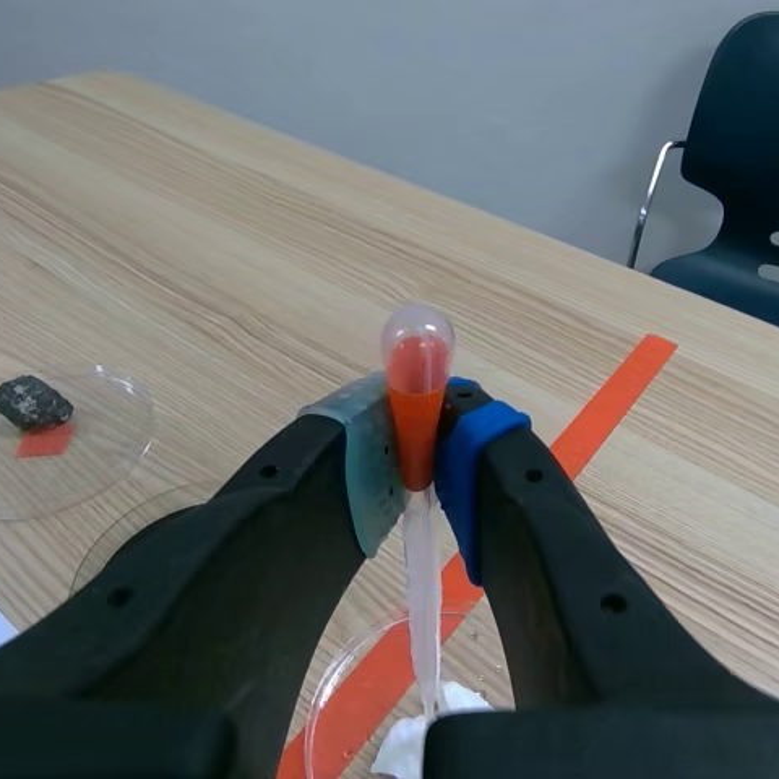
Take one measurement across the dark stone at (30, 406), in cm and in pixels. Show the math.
Real size ≈ 2.3 cm
Edges: (15, 426), (48, 385)
Size in the image = √((48 - 15)² + (426 - 385)²) = 53 px
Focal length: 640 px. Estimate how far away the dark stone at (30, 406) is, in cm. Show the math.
Depth = focal length × real size / size in the image = 640 × 2.3 / 53 = 27.8 cm
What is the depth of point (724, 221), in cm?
102.2
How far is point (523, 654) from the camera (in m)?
0.081
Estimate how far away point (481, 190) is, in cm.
111.6
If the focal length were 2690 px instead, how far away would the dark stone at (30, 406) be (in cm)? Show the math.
Depth = focal length × real size / size in the image = 2690 × 2.3 / 53 = 116.7 cm
